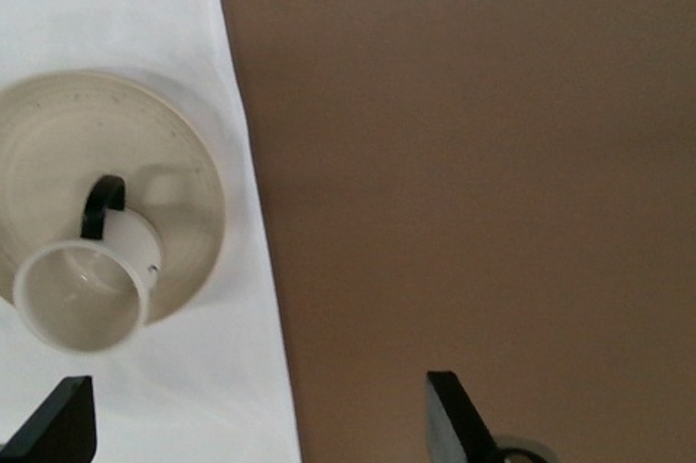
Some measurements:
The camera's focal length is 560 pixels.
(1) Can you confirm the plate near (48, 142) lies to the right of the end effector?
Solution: No
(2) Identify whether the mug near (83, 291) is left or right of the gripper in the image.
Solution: Left
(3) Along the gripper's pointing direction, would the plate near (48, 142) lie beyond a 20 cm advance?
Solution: Yes
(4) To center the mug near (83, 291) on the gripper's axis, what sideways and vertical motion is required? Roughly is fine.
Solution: Left by 17 cm, down by 7 cm
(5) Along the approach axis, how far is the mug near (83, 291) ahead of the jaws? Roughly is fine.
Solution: 31 cm
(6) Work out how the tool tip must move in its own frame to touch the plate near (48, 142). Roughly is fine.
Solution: Left by 19 cm, up by 5 cm, forward by 31 cm
